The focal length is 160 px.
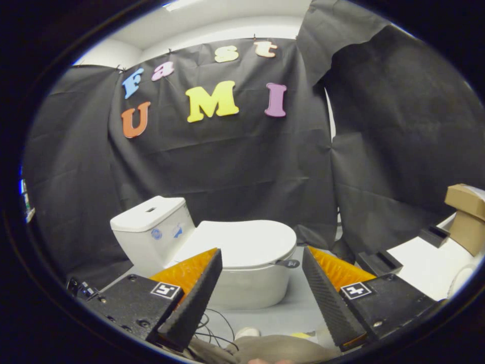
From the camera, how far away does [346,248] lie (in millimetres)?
787

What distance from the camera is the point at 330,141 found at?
0.90 meters

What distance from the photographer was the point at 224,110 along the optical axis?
106.0 centimetres

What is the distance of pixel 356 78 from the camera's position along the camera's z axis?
0.46 m

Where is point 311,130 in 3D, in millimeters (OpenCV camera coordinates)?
(448, -404, 972)

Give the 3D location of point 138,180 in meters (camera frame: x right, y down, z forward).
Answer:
(-0.931, -0.017, 1.230)

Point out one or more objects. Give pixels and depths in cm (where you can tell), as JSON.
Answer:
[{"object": "lid", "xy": [240, 242], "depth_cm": 54.7}, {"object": "cardboard box", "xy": [472, 215]}, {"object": "white toilet", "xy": [245, 283], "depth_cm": 41.1}, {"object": "grey floor", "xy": [290, 308]}]

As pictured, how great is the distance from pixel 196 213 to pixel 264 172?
65.7 centimetres

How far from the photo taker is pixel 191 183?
1.21 m

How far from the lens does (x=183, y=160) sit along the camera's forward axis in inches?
46.26

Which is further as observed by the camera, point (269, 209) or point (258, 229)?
point (269, 209)

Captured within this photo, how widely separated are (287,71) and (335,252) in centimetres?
159.6

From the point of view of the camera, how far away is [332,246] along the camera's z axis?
3.090 ft

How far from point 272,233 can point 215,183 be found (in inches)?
28.15

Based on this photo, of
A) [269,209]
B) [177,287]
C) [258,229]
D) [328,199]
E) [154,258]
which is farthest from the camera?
[269,209]

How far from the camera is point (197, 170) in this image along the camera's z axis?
46.42 inches

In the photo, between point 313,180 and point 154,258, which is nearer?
point 154,258

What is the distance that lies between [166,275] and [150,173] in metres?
1.35
